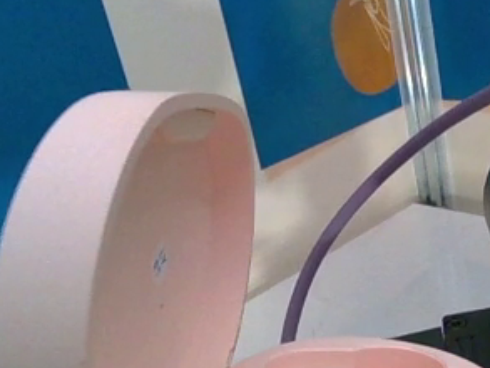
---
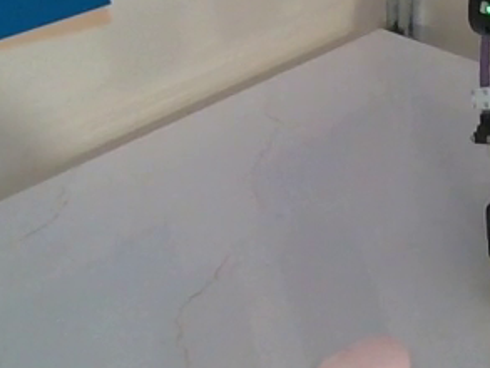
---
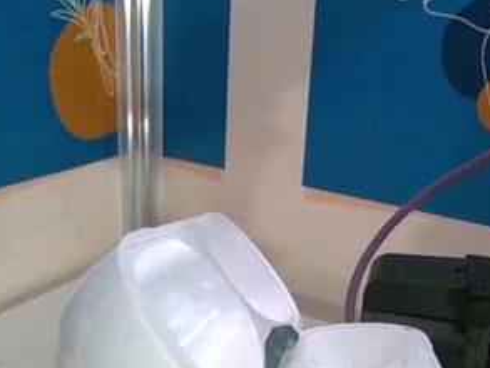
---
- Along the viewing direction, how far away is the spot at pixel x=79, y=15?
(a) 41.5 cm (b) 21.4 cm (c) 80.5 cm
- c
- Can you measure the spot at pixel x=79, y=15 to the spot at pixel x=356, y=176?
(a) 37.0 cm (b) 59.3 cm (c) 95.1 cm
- a
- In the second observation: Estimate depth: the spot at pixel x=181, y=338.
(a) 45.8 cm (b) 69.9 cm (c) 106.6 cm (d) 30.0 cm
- a
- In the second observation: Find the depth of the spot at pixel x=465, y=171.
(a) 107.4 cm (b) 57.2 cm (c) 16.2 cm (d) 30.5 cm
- b
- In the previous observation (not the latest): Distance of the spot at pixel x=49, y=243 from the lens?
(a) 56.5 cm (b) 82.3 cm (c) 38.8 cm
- a
